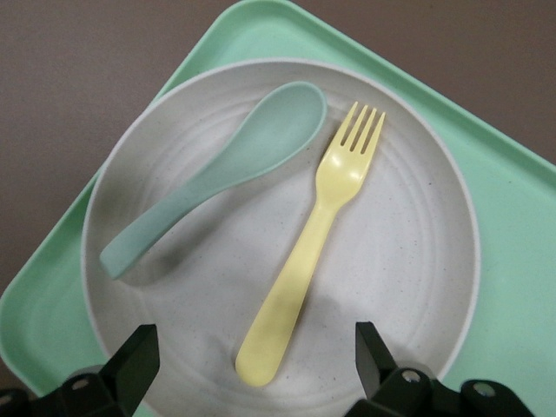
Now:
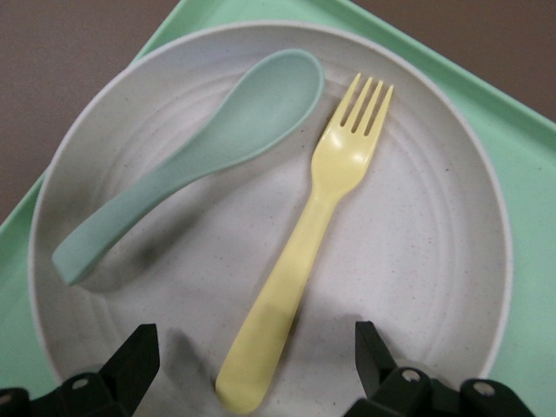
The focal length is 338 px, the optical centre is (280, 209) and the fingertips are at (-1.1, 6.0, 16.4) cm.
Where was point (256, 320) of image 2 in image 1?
[269, 310]
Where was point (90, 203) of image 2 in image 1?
[128, 211]
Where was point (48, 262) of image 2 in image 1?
[96, 261]
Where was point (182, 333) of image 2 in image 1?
[207, 320]
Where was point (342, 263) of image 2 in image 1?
[342, 262]
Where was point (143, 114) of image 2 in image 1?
[172, 134]
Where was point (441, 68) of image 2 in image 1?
[428, 97]
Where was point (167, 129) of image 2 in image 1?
[192, 146]
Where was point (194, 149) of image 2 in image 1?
[217, 166]
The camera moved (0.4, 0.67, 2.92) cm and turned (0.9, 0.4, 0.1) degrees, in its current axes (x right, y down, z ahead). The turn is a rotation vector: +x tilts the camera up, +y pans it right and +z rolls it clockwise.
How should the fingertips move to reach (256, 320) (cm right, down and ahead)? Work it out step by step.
Same point in image 1: (269, 310)
Lens distortion: small
Corrected for the turn = (269, 310) rotated by (-0.9, -0.4, -0.1) degrees = (267, 316)
Shift in x = 267 - 256 = 11 px
Pixels from centre = 267 - 280 = -13 px
Depth = (focal length × move right - pixels from centre × move ahead) / shift = (338 × 0.4 - (-13) × 2.92) / 11 = (135.2 - (-37.96)) / 11 = 173.16 / 11 = 15.7 cm
Right of the camera = (x - centre x) × depth / focal length = (256 - 280) × 15.7 / 338 = -1.1 cm
Down from the camera = (y - centre y) × depth / focal length = (320 - 209) × 15.7 / 338 = 5.2 cm
Offset = (right, down, depth) - fingertips = (-1.1, 5.2, 15.7) - (-1.1, 6.0, 16.4) = (0.0, -0.8, -0.7) cm
Between the fingers? yes
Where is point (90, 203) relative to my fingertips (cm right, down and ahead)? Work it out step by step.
Same point in image 1: (128, 211)
Lens distortion: small
Corrected for the turn = (128, 211) rotated by (-0.9, -0.4, -0.1) degrees = (125, 217)
Shift in x = 125 - 90 = 35 px
Pixels from centre = 125 - 280 = -155 px
Depth = (focal length × move right - pixels from centre × move ahead) / shift = (338 × 0.4 - (-155) × 2.92) / 35 = (135.2 - (-452.6)) / 35 = 587.8 / 35 = 16.8 cm
Right of the camera = (x - centre x) × depth / focal length = (90 - 280) × 16.8 / 338 = -9.4 cm
Down from the camera = (y - centre y) × depth / focal length = (203 - 209) × 16.8 / 338 = -0.3 cm
Offset = (right, down, depth) - fingertips = (-9.4, -0.3, 16.8) - (-1.1, 6.0, 16.4) = (-8.3, -6.3, 0.4) cm
Between the fingers? no
